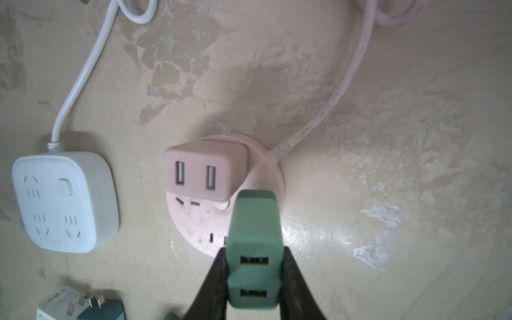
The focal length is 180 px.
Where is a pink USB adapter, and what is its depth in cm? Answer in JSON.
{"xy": [199, 169], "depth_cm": 9.5}
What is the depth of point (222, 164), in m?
0.09
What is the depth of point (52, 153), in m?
0.18
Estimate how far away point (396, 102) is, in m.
0.14
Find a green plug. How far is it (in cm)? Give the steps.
Position in the image: (253, 229)
Edges: (226, 249), (284, 249)
Size in pixels = 284 - 226 = 58 px
Physical size ≈ 2.5 cm
Depth = focal length * physical size / size in pixels = 180 * 2.5 / 58 = 7.8 cm
